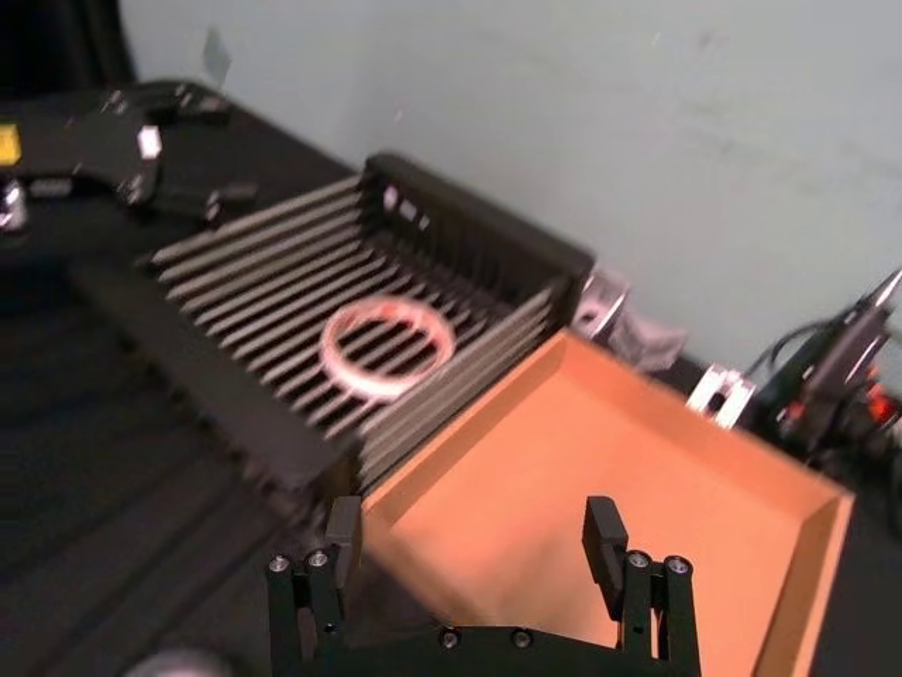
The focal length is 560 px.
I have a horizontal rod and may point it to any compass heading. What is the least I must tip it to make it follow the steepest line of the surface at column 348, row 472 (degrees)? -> 88 deg
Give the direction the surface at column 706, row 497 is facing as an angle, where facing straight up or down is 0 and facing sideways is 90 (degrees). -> 0 deg
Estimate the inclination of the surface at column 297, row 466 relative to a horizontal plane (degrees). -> 2 deg
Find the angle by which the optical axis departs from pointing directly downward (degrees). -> 48 deg
